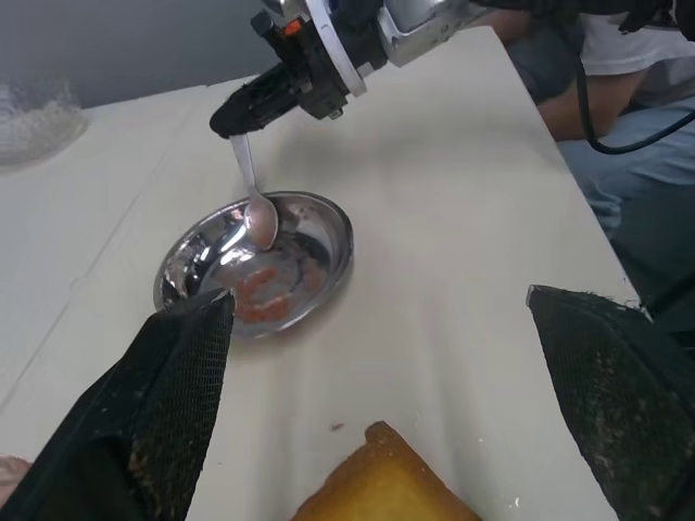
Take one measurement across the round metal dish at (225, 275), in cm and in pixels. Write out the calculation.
Actual size: about 13.6 cm
Opposite edges: (154, 295), (352, 241)
Size in the image = sqrt((352 - 154)^2 + (295 - 241)^2) = 205 px
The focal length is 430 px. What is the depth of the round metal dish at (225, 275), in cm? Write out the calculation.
Distance from the camera = focal length * actual size / size in the image = 430 * 13.6 / 205 = 28.5 cm
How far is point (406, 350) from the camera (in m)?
0.243
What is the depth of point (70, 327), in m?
0.320
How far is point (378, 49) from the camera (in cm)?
28.4
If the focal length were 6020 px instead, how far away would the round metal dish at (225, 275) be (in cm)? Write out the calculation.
Distance from the camera = focal length * actual size / size in the image = 6020 * 13.6 / 205 = 399.4 cm
